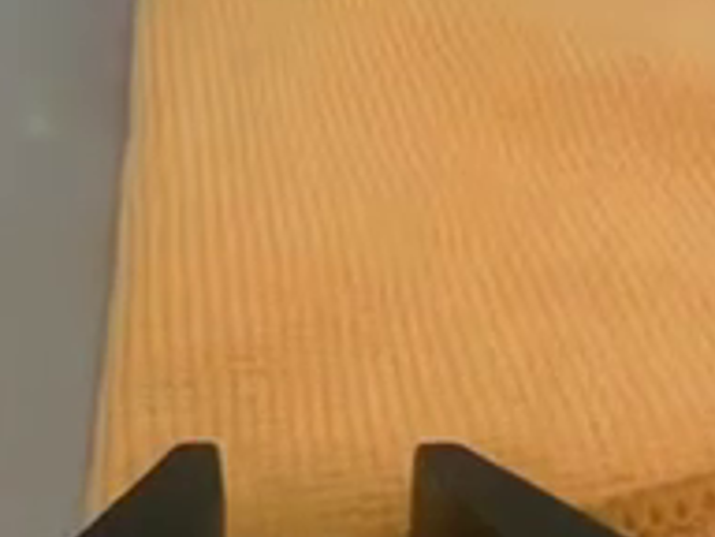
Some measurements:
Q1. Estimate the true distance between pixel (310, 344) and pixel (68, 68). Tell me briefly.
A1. 7.7cm or so.

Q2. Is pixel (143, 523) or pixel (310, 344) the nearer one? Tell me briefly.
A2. Pixel (143, 523).

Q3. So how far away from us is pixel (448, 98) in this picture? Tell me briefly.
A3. I'd estimate 17.1cm.

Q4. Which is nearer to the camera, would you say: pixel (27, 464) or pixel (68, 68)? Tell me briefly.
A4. Pixel (27, 464) is nearer the lens.

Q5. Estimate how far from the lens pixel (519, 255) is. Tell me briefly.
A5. Approximately 14.7cm.

